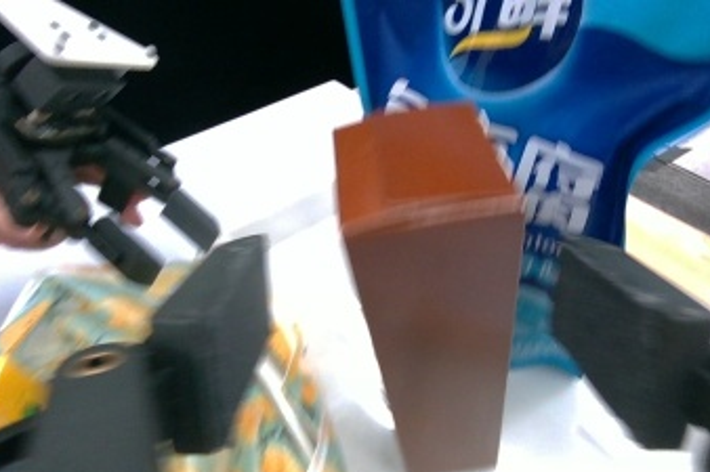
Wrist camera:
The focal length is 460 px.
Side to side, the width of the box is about 1.8 inches.
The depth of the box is 4.6 inches.
